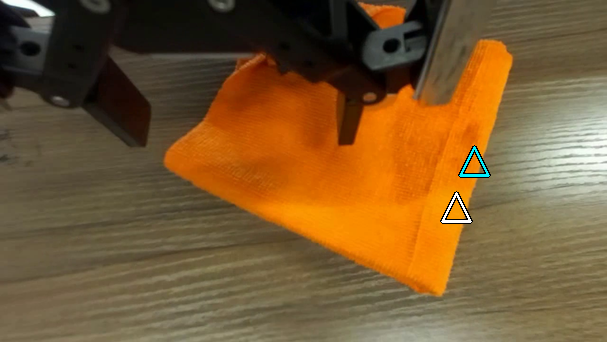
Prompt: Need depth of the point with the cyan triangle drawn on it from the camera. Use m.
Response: 0.168

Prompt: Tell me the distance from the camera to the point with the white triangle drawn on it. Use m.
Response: 0.163

